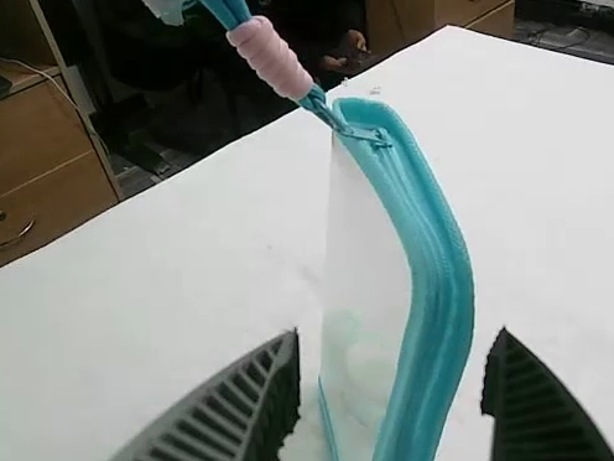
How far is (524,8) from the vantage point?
1900 mm

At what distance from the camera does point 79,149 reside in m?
1.333

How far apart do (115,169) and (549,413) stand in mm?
2158

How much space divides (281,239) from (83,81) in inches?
73.40

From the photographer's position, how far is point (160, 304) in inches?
18.38

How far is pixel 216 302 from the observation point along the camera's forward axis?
457mm

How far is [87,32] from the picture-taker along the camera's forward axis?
197.7 centimetres

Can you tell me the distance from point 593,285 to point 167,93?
2191 mm

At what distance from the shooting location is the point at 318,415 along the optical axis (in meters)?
0.363

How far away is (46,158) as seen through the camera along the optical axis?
4.213ft

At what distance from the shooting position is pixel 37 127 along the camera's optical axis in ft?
4.085

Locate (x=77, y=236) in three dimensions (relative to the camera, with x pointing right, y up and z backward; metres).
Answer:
(-0.225, -0.005, -0.560)

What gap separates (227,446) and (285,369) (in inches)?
1.03

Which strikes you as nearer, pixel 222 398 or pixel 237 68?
pixel 222 398

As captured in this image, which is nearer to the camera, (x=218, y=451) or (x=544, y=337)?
(x=218, y=451)

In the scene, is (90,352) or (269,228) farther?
(269,228)

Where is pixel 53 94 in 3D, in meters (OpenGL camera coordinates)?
(-0.551, 0.296, -1.245)
